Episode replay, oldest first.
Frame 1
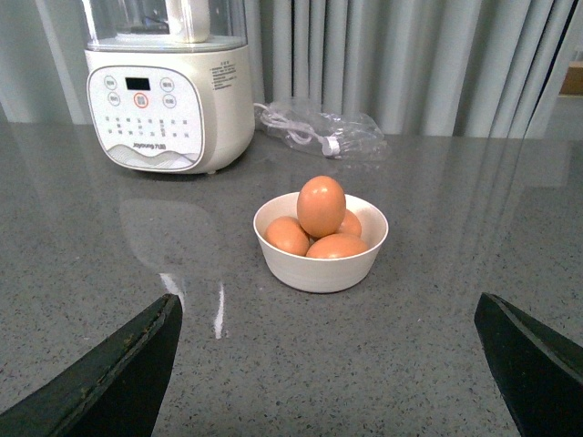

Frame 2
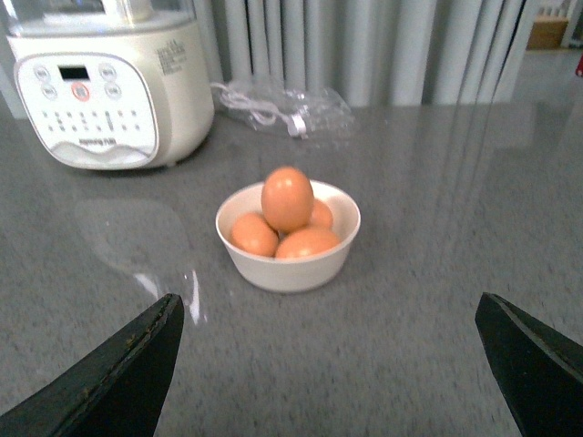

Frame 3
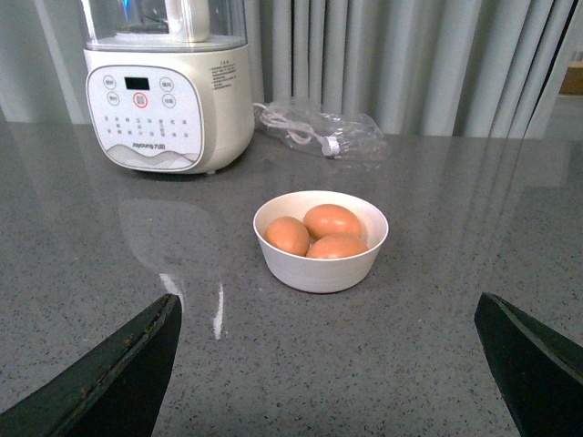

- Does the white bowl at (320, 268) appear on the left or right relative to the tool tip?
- Right
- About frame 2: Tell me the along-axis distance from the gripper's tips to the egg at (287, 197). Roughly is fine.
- About 17 cm
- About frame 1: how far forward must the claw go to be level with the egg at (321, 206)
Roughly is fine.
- About 19 cm
